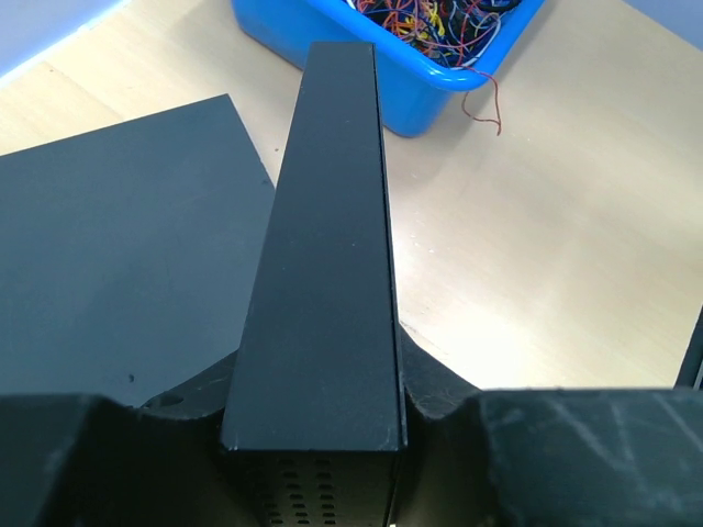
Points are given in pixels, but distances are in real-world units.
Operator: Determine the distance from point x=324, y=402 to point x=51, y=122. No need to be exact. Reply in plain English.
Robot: The segment joining point x=324, y=402 and point x=51, y=122 has a length of 47 cm.
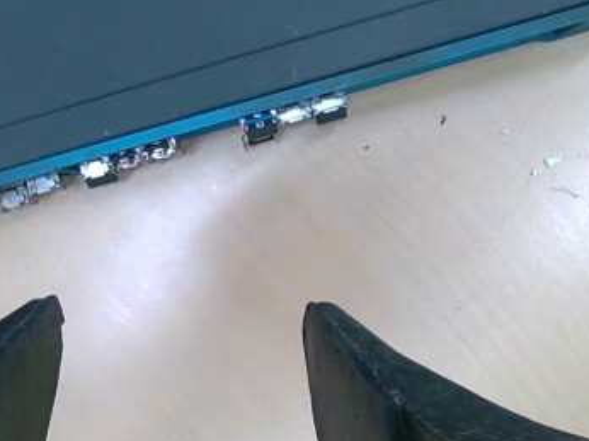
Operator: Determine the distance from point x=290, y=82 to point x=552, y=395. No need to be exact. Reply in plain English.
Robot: The segment joining point x=290, y=82 and point x=552, y=395 has a length of 17 cm.
